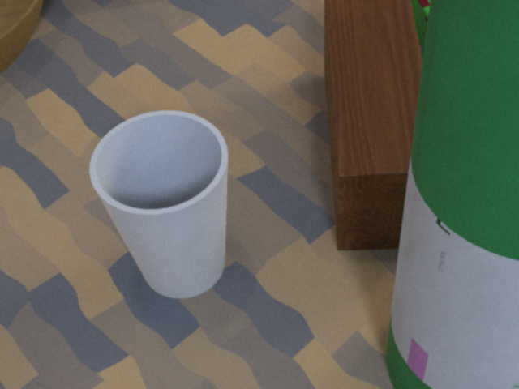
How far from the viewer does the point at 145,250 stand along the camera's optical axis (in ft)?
1.33

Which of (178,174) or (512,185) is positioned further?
(178,174)

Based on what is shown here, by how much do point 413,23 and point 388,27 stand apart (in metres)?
0.02

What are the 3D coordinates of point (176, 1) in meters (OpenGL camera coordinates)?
(-0.065, 0.151, -0.622)

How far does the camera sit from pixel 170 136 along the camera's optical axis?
424 millimetres

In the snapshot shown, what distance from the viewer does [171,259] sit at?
410 mm

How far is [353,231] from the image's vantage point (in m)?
0.45

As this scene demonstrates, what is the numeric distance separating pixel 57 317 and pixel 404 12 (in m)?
0.28

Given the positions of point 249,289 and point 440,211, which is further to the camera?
point 249,289

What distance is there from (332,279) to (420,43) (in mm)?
200

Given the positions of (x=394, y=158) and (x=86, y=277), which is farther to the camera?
(x=86, y=277)

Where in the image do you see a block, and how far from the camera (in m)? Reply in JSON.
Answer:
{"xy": [371, 116], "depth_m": 0.436}

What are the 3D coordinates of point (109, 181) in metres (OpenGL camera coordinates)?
(-0.078, 0.006, -0.411)

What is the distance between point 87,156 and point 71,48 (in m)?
0.11

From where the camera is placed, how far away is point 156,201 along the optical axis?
453mm

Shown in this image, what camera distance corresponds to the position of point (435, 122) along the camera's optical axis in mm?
256

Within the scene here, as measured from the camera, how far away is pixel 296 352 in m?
0.42

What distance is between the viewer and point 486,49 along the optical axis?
0.711 feet
